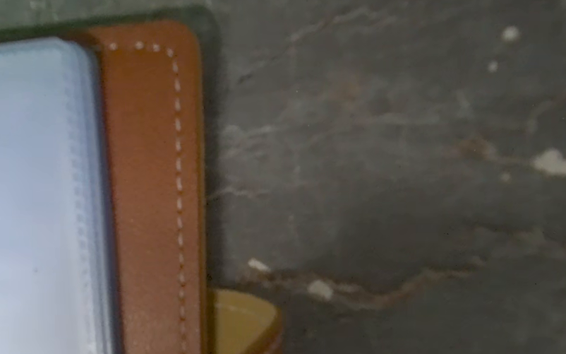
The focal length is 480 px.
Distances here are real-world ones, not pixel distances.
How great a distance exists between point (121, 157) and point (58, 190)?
1.2 centimetres

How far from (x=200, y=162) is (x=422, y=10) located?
1.62 inches

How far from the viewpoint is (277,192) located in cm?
8.5

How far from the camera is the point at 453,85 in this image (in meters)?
0.084

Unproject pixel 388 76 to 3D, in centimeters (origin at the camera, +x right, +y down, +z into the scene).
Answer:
(1.6, -1.4, 8.4)

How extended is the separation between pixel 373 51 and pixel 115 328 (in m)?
0.061

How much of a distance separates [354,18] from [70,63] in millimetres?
46

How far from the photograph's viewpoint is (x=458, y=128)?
8.4cm

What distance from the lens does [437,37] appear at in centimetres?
8.4

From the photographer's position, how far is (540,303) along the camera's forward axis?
8.4cm

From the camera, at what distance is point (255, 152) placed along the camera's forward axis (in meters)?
0.085

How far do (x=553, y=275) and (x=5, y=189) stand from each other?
9.2cm

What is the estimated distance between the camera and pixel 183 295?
0.255 feet

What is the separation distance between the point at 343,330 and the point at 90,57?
0.061 meters

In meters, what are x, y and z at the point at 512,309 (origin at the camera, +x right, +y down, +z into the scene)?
(0.037, 0.022, 0.084)

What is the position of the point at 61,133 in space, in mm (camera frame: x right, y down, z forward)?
(-36, -7, 75)

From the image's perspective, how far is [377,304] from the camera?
85 millimetres

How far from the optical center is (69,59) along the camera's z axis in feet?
0.245
